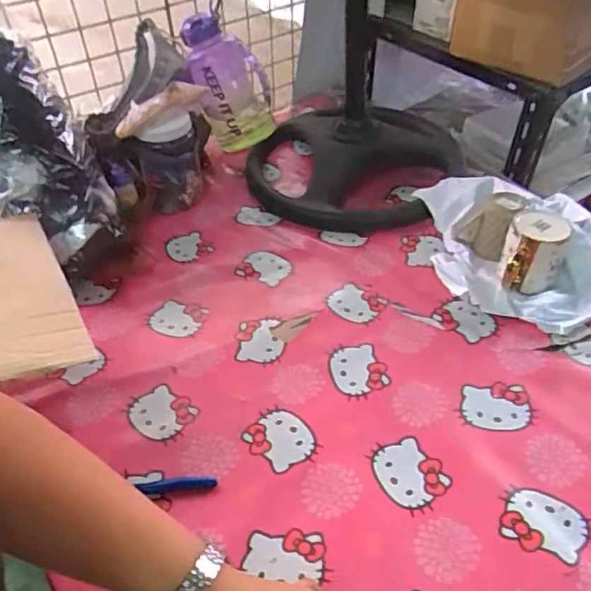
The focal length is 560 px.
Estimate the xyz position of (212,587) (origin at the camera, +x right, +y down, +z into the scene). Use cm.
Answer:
(-5.3, 18.4, 34.9)

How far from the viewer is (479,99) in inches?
54.78

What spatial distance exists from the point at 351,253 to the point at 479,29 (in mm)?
461

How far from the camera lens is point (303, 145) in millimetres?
1141

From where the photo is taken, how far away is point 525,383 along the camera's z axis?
2.325 feet

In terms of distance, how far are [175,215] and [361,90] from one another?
630 mm

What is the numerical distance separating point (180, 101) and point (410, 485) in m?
0.697

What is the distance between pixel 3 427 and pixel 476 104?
53.00 inches

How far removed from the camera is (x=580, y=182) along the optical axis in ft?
3.663

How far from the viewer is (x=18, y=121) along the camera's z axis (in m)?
0.764

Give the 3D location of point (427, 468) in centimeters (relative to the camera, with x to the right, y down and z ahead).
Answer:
(14.7, 19.4, 63.1)

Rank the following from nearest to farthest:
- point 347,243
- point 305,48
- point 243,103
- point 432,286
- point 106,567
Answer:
point 106,567 < point 432,286 < point 347,243 < point 243,103 < point 305,48

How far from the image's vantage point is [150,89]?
922 millimetres

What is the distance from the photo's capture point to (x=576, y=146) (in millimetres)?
1185

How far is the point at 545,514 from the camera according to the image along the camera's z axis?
0.585 metres

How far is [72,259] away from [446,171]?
0.666 meters

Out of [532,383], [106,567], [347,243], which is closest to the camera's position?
[106,567]

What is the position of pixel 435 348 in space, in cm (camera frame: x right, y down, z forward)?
(18.5, 7.1, 75.5)

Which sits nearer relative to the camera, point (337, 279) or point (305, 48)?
point (337, 279)

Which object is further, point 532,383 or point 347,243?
point 347,243

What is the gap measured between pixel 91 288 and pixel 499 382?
60.2 centimetres

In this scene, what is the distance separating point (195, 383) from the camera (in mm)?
728

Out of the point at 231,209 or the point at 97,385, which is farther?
the point at 231,209
